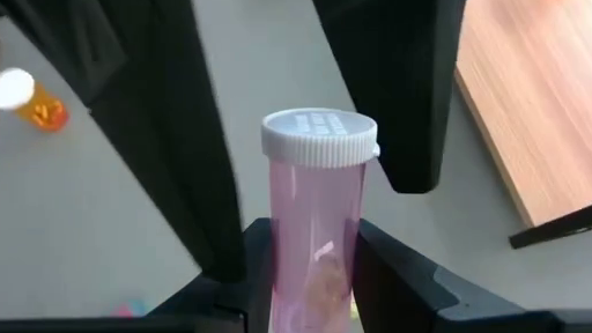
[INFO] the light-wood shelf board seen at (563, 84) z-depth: 32.8 cm.
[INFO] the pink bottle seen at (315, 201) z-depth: 8.4 cm.
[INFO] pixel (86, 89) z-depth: 6.1 cm.
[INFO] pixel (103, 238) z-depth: 37.3 cm.
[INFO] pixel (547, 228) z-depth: 26.8 cm.
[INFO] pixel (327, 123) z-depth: 8.7 cm.
